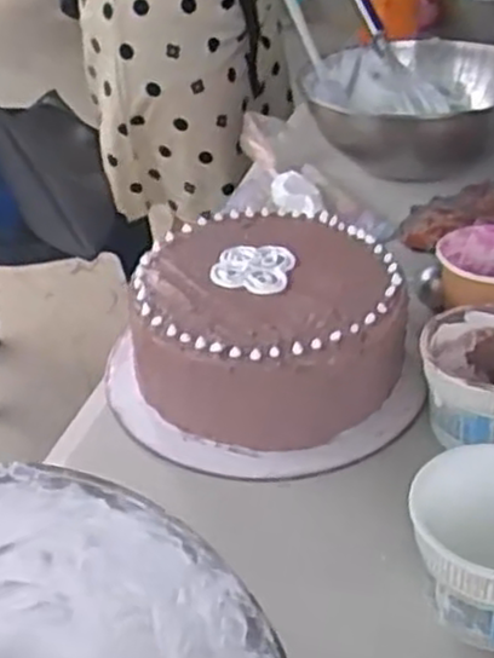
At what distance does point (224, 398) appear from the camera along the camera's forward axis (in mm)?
588

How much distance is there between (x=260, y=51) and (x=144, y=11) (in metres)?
0.241

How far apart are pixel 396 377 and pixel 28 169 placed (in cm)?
103.8

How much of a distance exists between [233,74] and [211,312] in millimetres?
833

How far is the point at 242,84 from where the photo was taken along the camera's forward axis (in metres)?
1.375

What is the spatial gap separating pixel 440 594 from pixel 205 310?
0.245 meters

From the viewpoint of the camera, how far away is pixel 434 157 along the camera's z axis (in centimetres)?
84.9

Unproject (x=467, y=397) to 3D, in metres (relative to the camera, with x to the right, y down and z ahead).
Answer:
(0.135, 0.042, 0.554)

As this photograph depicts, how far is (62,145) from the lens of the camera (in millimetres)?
1588

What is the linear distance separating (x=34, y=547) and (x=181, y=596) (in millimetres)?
77

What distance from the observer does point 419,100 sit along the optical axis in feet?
3.211

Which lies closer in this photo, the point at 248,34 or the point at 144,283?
the point at 144,283

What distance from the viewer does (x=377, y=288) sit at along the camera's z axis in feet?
2.042

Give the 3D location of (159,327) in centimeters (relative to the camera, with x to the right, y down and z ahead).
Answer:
(-6.0, -0.1, 60.8)

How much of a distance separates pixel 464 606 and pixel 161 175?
3.585 feet

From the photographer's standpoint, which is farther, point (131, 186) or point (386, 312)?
point (131, 186)

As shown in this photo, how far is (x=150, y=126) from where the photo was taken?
4.568 feet

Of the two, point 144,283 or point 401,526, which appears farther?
point 144,283

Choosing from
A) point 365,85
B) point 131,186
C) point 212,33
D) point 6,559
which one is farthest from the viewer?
point 131,186

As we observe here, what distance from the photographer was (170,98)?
1.345 meters

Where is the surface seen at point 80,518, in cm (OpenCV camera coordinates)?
(-8.2, 9.3, 43.5)

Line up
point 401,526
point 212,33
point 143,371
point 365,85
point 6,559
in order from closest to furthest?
point 6,559
point 401,526
point 143,371
point 365,85
point 212,33

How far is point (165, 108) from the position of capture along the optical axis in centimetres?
136.2
